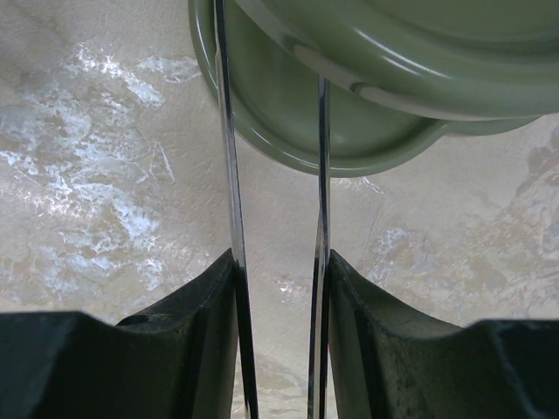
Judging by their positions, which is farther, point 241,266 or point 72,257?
point 72,257

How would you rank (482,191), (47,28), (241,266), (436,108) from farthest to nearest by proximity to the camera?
1. (482,191)
2. (47,28)
3. (241,266)
4. (436,108)

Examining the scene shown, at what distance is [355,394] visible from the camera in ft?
0.279

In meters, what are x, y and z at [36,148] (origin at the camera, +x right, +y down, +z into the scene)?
(-0.131, -0.035, 0.178)

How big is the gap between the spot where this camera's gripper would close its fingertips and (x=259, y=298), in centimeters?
8.2

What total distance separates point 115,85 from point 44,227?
0.088 meters

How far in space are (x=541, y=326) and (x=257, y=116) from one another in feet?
0.547

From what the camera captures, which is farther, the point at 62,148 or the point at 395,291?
the point at 395,291

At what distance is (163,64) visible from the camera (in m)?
0.179

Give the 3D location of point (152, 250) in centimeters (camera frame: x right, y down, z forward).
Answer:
(-7.9, 2.1, 20.1)

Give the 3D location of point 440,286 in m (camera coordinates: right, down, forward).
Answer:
(0.110, 0.051, 0.244)

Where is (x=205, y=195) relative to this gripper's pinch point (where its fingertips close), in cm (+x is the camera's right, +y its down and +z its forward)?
(-4.5, -2.9, 5.0)

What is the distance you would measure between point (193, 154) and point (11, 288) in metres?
0.128

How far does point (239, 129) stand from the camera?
0.187m

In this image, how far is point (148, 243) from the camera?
0.656 ft

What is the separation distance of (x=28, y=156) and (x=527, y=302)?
13.65 inches

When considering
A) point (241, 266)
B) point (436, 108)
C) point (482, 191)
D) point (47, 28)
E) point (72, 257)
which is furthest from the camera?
point (482, 191)

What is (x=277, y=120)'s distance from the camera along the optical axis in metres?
0.186

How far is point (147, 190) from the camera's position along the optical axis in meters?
0.193

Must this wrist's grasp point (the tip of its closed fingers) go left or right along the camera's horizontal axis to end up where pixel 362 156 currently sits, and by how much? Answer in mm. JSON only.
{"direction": "right", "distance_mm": 45}

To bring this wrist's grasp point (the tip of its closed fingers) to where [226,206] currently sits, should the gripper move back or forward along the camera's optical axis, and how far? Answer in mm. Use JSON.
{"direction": "forward", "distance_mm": 53}

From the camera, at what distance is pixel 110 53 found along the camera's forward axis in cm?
17.4

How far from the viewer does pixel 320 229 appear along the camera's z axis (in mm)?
212

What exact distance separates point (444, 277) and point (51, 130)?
10.21 inches

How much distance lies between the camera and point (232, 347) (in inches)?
4.67

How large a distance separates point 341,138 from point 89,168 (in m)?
0.140

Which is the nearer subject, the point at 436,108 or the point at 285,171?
the point at 436,108
